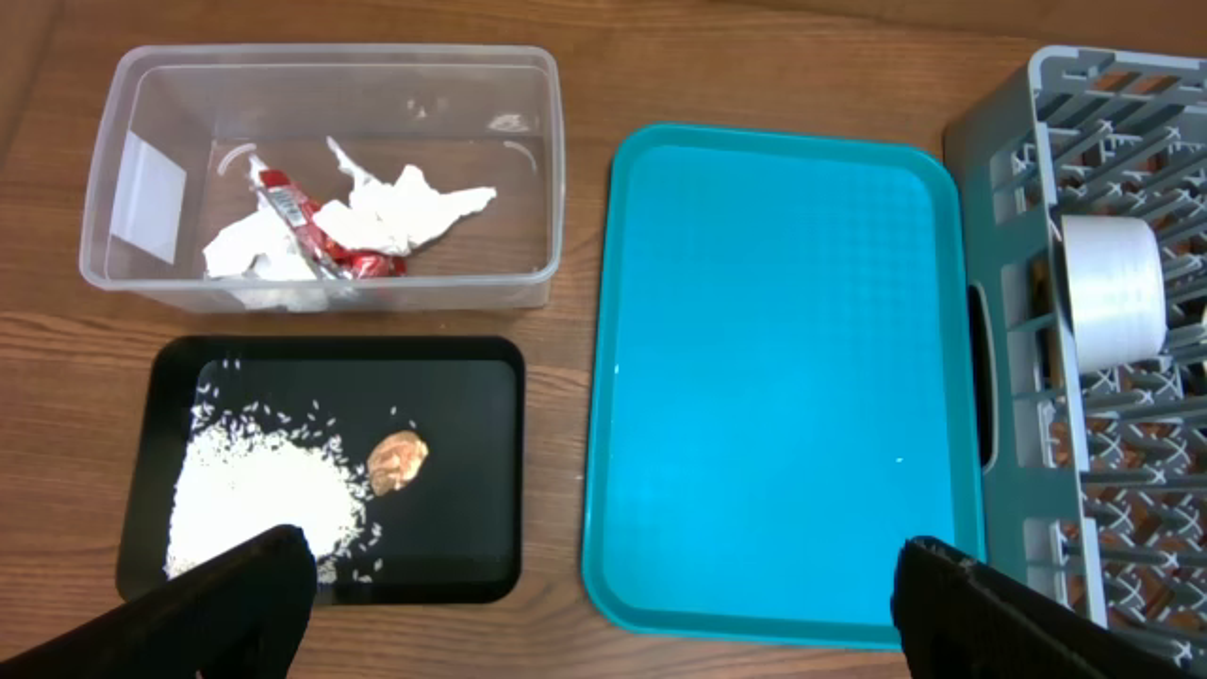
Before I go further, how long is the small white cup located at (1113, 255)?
98 mm.
